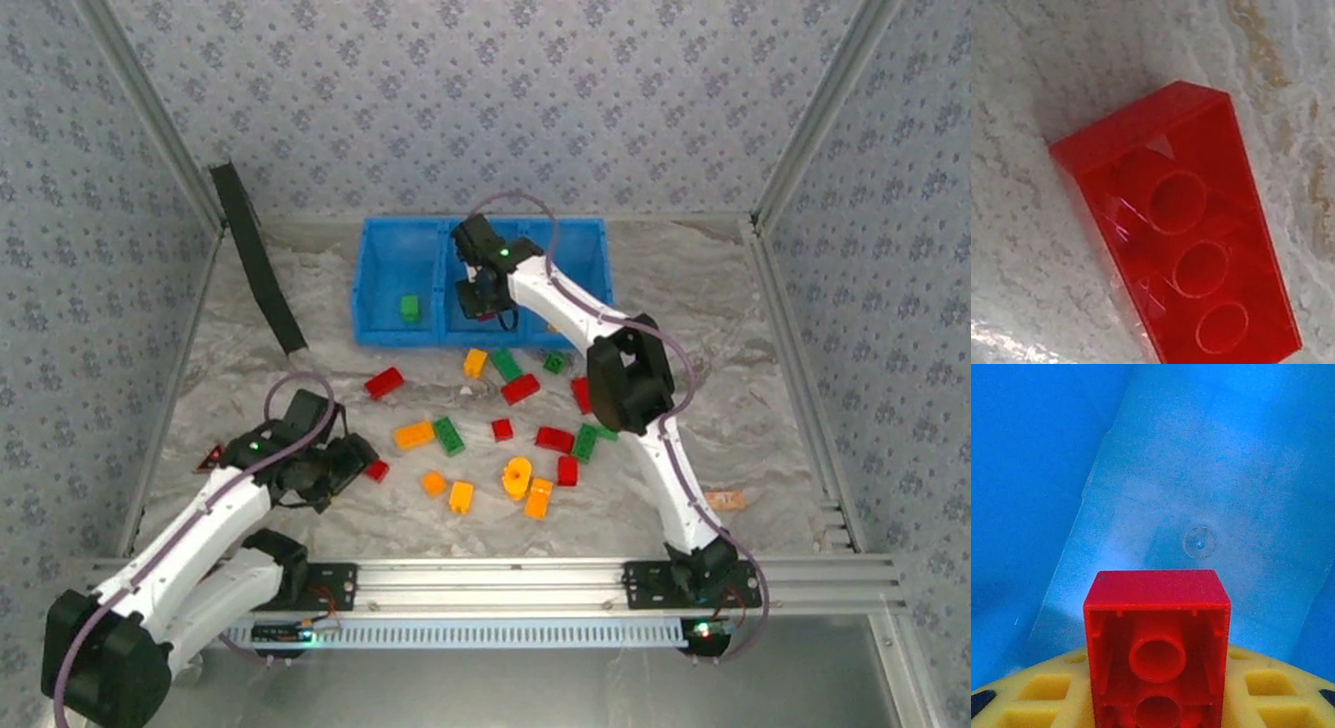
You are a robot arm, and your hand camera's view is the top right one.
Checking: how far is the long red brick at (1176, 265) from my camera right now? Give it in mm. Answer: 118 millimeters
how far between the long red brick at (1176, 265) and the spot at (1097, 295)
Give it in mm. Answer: 27 millimeters
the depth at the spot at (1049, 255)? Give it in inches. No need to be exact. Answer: 5 inches
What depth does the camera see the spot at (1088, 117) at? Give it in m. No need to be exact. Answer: 0.12 meters
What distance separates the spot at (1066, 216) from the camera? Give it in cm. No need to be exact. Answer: 13 centimeters
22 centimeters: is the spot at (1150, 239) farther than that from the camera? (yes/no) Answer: no
